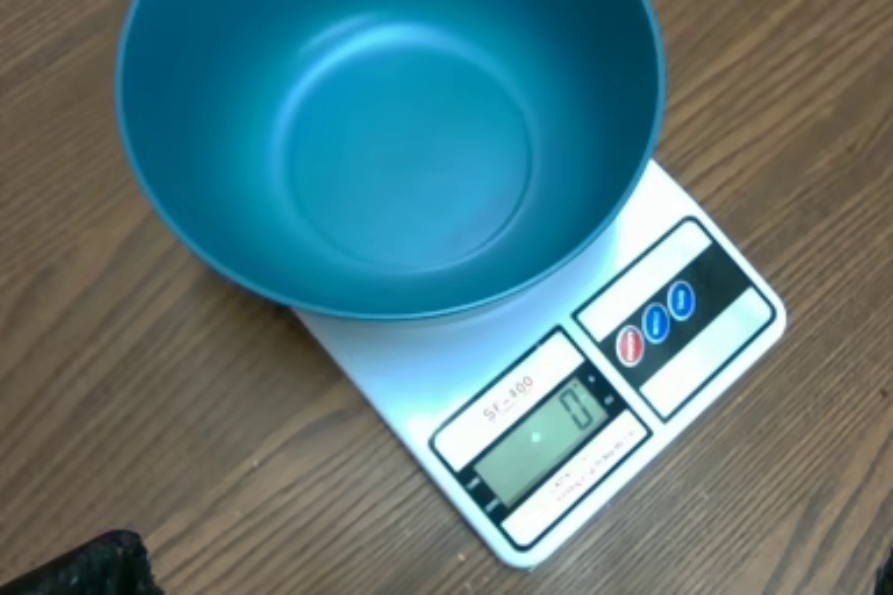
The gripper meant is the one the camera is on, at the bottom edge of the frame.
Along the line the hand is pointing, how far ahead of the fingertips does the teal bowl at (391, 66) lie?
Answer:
10.0 inches.
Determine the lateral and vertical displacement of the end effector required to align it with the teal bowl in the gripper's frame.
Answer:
Left by 2.2 inches, up by 1.0 inches.
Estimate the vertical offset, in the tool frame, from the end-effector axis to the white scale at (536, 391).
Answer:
Down by 3.3 inches.
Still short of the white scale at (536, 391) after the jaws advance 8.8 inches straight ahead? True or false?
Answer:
False.
